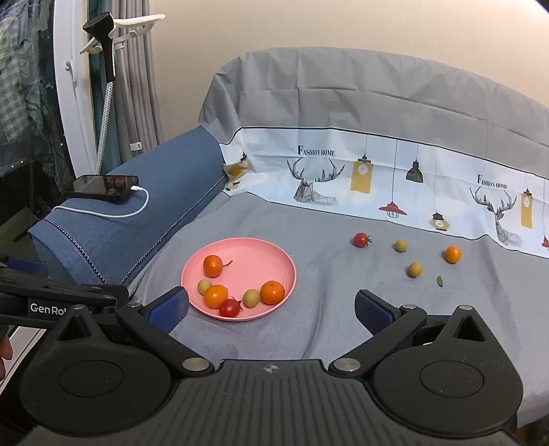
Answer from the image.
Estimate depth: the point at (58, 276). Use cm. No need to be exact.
About 32cm.
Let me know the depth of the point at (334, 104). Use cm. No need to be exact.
It's roughly 68cm from the lens.
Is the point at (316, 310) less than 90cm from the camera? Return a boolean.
true
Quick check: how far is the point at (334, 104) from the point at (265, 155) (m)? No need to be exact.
roughly 0.27m
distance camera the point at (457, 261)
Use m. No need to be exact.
Close to 0.47m.
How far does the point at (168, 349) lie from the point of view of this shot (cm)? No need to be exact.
The camera is 6cm from the point at (168, 349).
